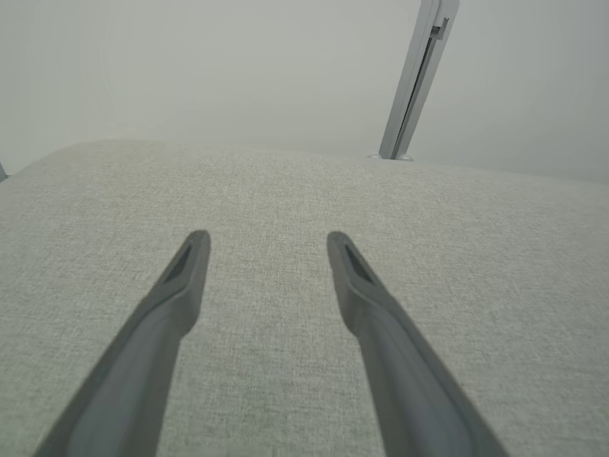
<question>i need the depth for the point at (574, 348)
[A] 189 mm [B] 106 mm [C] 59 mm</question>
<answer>A</answer>
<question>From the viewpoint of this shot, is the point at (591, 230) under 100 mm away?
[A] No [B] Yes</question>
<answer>A</answer>
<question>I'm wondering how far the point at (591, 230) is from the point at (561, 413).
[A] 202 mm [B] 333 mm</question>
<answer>A</answer>
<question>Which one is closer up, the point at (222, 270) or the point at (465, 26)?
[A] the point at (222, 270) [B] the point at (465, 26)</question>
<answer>A</answer>
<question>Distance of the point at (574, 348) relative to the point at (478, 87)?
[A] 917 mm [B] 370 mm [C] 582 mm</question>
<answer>C</answer>
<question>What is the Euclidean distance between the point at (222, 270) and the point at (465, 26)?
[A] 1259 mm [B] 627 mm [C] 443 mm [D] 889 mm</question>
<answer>B</answer>
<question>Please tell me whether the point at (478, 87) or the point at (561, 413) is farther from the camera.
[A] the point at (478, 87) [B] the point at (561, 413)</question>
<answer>A</answer>
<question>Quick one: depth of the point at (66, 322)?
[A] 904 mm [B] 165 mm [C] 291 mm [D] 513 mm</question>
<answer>B</answer>
